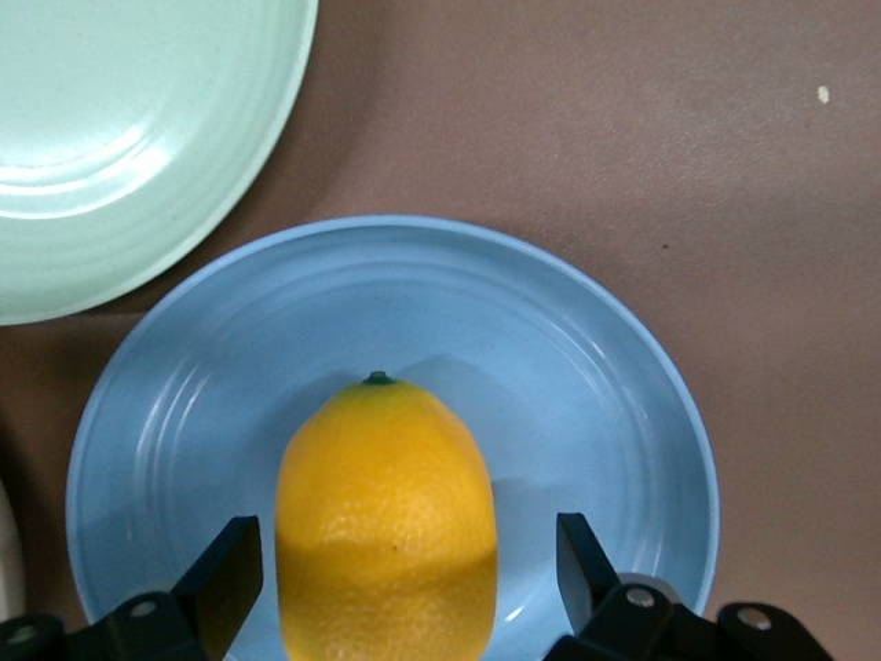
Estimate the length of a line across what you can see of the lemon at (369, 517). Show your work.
True size ≈ 5.5 cm
Endpoints: (276, 517), (494, 517)
Size in pixels = 494 − 276 = 218 px
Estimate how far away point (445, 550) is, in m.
0.12
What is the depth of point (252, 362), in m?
0.16
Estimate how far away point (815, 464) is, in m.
0.18
